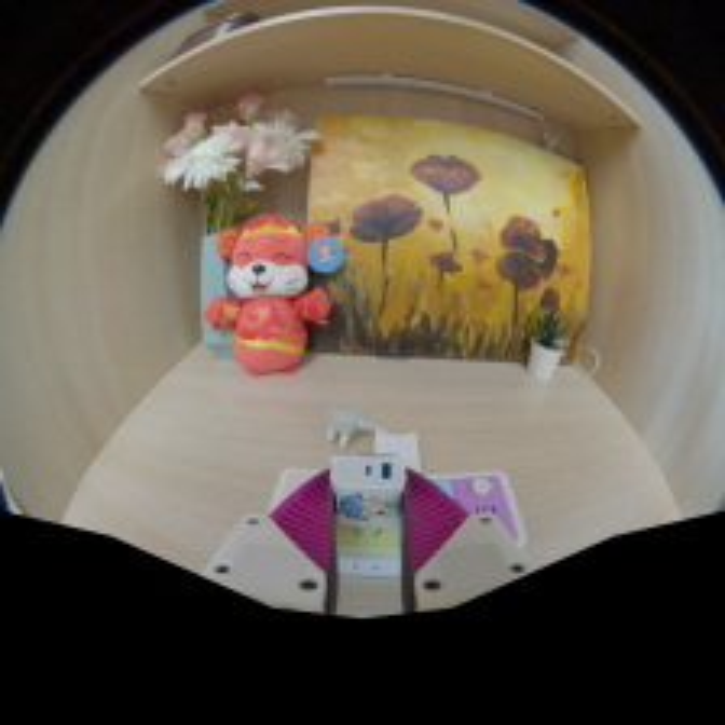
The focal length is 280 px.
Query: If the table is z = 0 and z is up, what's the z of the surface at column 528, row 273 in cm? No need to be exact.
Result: approximately 15 centimetres
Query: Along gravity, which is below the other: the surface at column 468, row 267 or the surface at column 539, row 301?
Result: the surface at column 539, row 301
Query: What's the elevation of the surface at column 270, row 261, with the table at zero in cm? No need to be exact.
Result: approximately 16 centimetres
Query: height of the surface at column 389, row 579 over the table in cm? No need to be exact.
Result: approximately 0 centimetres
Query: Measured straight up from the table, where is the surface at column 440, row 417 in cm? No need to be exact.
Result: approximately 0 centimetres
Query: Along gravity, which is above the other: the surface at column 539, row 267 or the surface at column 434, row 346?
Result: the surface at column 539, row 267
